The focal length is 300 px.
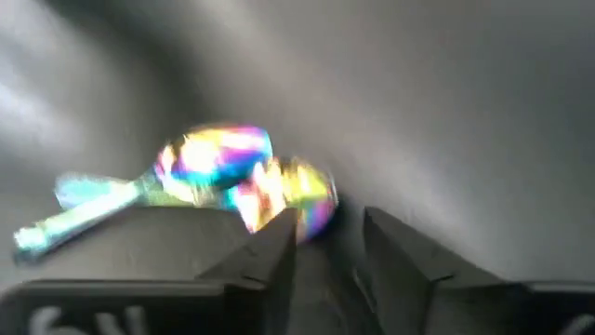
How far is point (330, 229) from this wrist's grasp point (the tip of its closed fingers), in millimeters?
19

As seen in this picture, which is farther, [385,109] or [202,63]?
[202,63]

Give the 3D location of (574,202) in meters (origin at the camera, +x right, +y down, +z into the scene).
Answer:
(0.093, 0.012, 0.102)

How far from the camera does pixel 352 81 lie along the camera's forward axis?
0.464 ft

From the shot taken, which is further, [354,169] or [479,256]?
[354,169]

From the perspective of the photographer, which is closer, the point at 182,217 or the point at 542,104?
the point at 542,104

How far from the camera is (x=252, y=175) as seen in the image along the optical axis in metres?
0.126

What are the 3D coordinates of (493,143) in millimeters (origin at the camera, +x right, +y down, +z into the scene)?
(73, -9, 115)

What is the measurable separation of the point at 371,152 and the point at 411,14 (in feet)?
0.228

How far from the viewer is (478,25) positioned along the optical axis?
0.129 m

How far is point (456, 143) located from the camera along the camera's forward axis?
11.9cm

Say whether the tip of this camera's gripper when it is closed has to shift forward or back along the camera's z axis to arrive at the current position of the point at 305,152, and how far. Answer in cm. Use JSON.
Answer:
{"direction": "forward", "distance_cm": 3.1}

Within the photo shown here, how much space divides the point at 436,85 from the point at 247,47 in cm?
10.2

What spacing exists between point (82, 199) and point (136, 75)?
83 mm

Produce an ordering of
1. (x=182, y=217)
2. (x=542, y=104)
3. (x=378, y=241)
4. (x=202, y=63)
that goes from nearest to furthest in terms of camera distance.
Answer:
(x=378, y=241), (x=542, y=104), (x=182, y=217), (x=202, y=63)

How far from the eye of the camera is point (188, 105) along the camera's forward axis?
172mm

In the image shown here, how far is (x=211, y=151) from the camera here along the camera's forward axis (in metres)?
0.131

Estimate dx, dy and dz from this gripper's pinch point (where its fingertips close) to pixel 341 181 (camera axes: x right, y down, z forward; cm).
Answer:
(0.7, -1.2, 2.1)

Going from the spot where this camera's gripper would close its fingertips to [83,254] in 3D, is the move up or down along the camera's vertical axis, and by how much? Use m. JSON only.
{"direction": "down", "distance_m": 0.030}

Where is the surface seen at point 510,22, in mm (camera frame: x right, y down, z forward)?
(87, -60, 124)

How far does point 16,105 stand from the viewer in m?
0.230

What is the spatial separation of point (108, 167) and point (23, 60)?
154 mm

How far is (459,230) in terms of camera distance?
111 millimetres

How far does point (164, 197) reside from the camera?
0.156m

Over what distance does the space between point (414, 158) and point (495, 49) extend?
56mm

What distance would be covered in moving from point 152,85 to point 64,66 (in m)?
0.095

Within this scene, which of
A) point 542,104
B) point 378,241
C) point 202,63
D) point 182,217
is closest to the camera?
point 378,241
